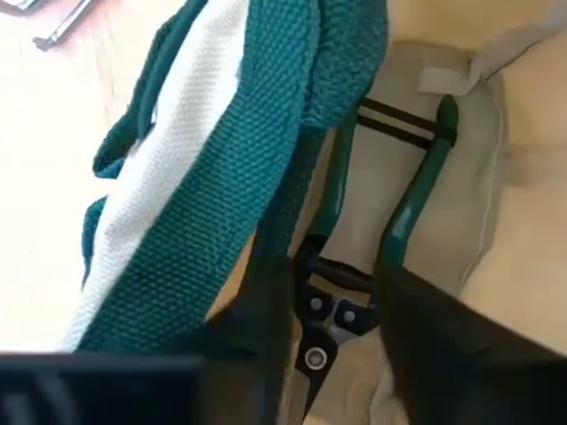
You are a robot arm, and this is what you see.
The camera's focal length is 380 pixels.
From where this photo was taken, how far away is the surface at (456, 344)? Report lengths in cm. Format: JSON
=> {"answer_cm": 6.1}
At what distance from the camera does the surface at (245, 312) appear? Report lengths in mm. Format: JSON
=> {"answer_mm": 72}
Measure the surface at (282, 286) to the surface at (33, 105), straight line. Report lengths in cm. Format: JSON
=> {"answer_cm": 13.8}
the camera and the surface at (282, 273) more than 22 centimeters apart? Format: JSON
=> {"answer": false}
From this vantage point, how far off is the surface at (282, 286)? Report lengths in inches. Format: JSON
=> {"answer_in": 3.3}
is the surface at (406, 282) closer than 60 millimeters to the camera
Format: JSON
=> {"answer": false}
